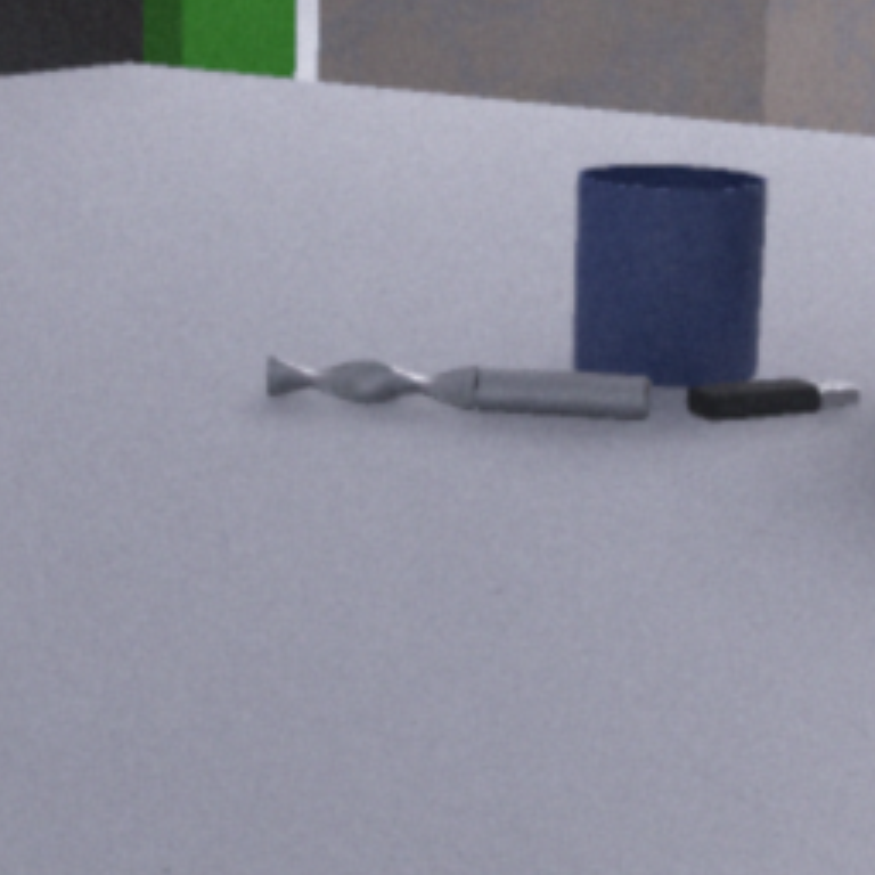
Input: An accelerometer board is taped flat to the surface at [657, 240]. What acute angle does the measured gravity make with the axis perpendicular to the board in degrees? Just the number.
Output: 89
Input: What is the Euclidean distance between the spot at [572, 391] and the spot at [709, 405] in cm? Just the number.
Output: 3.4
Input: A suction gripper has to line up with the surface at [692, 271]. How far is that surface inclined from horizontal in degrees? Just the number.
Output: 89
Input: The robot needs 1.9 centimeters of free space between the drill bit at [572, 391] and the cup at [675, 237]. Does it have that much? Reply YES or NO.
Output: YES
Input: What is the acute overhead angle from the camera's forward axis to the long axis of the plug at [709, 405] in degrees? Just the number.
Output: 62
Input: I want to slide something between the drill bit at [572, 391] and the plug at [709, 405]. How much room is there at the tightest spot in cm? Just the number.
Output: 1.0
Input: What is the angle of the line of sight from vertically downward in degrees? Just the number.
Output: 77
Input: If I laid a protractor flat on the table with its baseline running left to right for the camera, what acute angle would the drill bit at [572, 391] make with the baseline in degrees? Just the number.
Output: 10
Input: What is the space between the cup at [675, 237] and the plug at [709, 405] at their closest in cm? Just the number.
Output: 2.4
